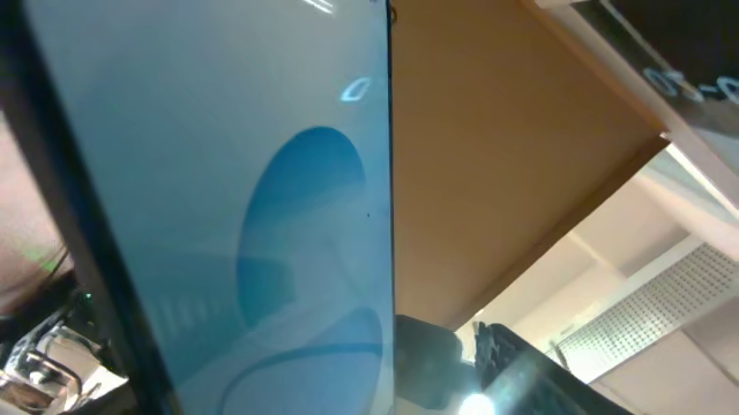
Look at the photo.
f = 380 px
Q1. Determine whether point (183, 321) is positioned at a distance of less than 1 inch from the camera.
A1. No.

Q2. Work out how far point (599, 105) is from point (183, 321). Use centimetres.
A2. That's roughly 100.3 centimetres.

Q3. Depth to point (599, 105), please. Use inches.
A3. That's 33.7 inches.

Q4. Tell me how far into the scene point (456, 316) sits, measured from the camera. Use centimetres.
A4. Estimated at 107.6 centimetres.

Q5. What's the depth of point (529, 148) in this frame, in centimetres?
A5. That's 88.9 centimetres.

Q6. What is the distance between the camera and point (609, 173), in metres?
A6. Looks like 0.906 metres.

